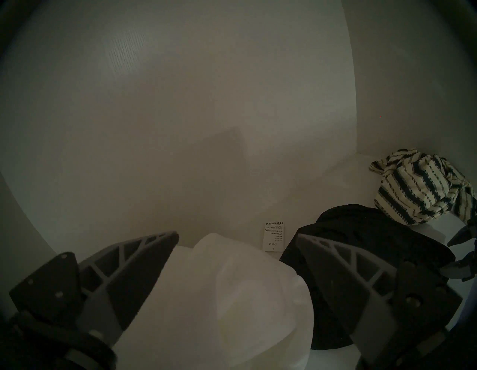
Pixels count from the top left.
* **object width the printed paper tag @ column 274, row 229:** 5.0 centimetres
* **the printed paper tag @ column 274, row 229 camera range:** 47.8 centimetres
